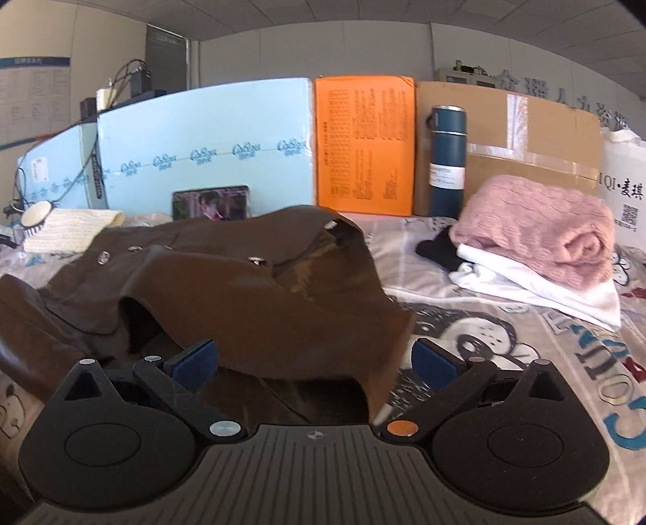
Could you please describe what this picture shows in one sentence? A black two-fingered gripper faces a dark brown leather-like garment on a patterned bedspread, with folded fabrics, a dark blue flask and several boxes behind it.
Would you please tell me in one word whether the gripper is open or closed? Open
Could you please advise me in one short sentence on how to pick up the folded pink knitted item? Please grip it gently through all its layers and lift slowly so it stays folded and doesn't snag.
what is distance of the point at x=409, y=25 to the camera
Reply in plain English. The depth of the point at x=409, y=25 is 108.7in.
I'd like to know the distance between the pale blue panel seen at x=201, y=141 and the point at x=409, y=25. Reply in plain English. The pale blue panel seen at x=201, y=141 and the point at x=409, y=25 sit about 152.6in from each other.
